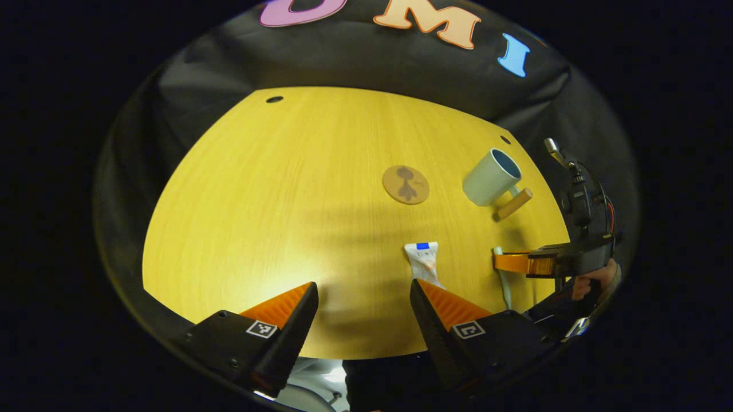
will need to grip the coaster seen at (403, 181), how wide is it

~87 mm

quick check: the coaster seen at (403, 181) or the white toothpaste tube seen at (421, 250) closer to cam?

the white toothpaste tube

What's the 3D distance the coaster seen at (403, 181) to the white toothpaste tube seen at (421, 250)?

~142 mm

